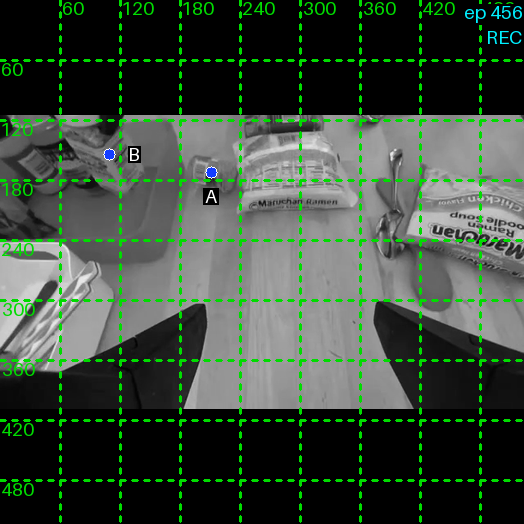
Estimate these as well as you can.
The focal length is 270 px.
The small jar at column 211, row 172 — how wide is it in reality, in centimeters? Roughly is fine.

Just about 4 cm.

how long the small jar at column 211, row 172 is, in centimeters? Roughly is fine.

Around 6 cm long.

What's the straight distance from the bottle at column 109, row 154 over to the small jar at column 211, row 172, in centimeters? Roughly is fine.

About 12 cm, straight-line.

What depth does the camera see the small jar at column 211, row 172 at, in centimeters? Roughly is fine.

It's roughly 34 cm from the lens.

